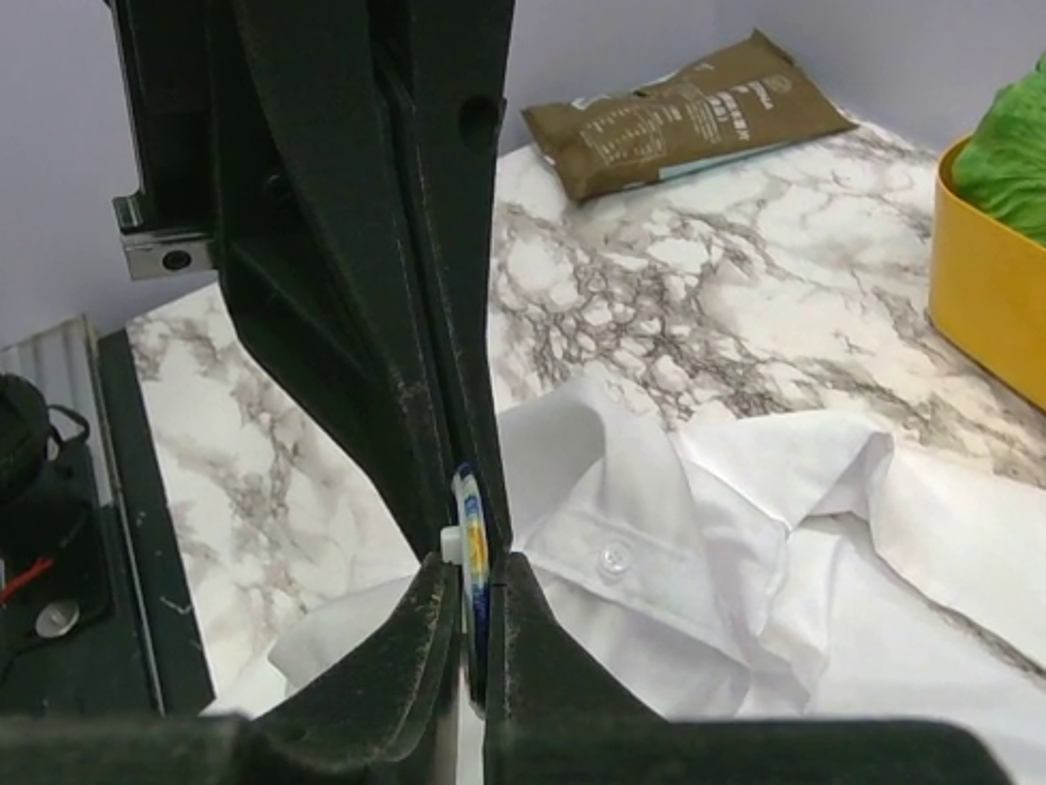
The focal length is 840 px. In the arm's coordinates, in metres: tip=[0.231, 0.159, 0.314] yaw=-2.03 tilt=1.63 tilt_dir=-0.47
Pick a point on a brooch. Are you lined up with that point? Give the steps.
Brooch: pixel (467, 550)
Where the gripper would land if it went straight down: below the picture
Offset right in the picture ≈ -0.002 m
Offset up in the picture ≈ 0.001 m
Picture right, in the arm's axes = (cos(yaw), sin(yaw)) = (cos(-2.03), sin(-2.03)) = (-0.443, -0.896)
Picture up, in the arm's axes = (-sin(yaw), cos(yaw)) = (0.896, -0.443)
Move = offset right × picture right + offset up × picture up = -0.002 × (-0.443, -0.896) + 0.001 × (0.896, -0.443) = (0.002, 0.001) m
Target = tip + move = (0.231, 0.159) + (0.002, 0.001) = (0.233, 0.160) m
Distance to move = √(0.002² + 0.001²) = 0.002 m
Lined up (within 0.02 m)? 0.002 < 0.02, so yes
